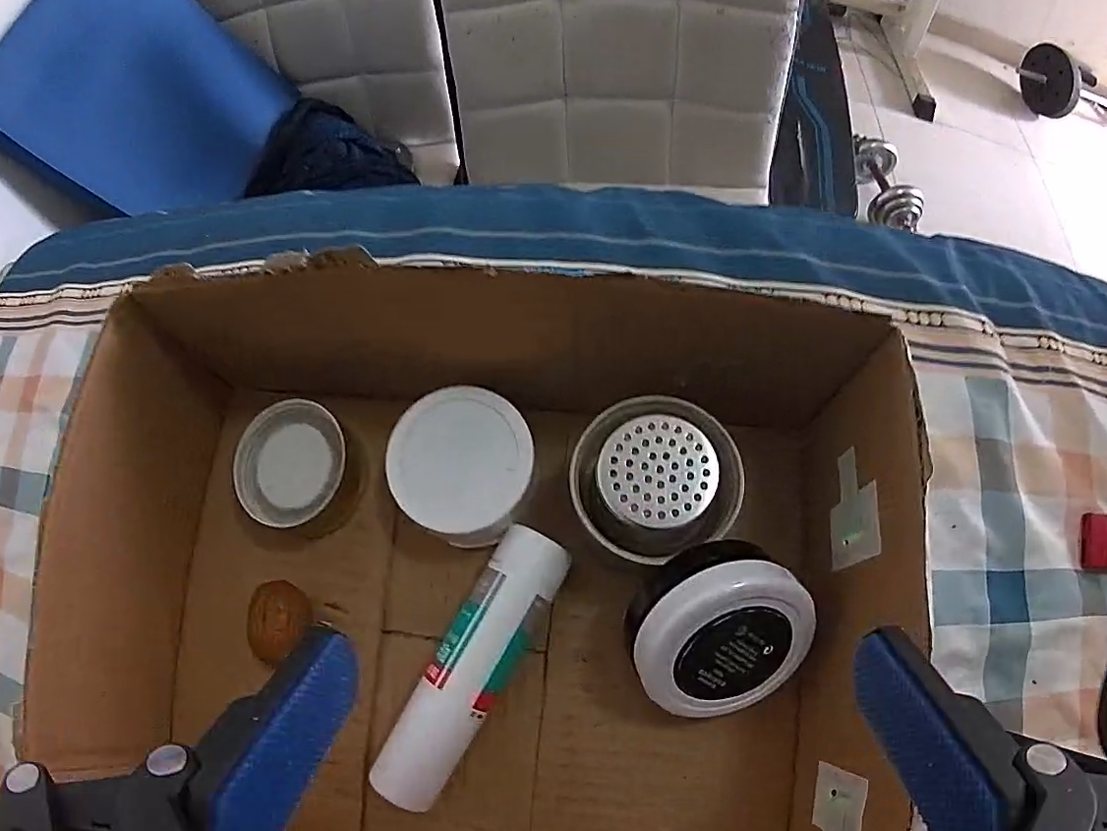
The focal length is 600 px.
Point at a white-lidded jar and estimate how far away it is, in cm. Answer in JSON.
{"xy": [461, 453], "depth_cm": 23.2}
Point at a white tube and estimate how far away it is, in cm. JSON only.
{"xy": [466, 676], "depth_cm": 21.1}
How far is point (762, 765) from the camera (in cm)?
22.4
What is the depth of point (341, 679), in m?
0.099
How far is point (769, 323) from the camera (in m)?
0.197
